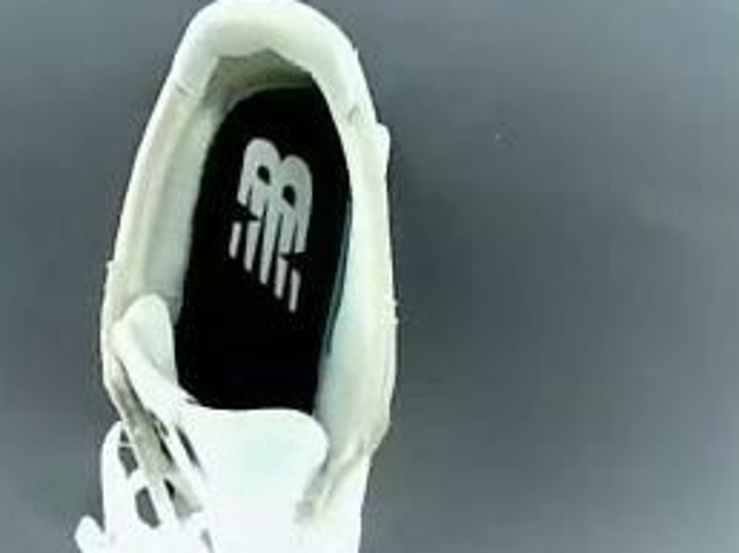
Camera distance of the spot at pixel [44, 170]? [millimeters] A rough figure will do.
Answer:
241
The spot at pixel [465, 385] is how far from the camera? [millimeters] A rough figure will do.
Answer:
266
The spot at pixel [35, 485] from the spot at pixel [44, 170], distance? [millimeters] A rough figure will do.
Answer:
147
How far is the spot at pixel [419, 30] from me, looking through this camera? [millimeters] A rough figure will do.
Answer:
267
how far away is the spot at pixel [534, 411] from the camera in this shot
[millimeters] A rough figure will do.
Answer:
270
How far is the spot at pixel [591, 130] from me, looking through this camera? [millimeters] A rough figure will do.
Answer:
278
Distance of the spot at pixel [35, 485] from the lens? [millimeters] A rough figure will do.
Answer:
236
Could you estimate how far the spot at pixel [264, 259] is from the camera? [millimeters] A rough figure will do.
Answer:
216
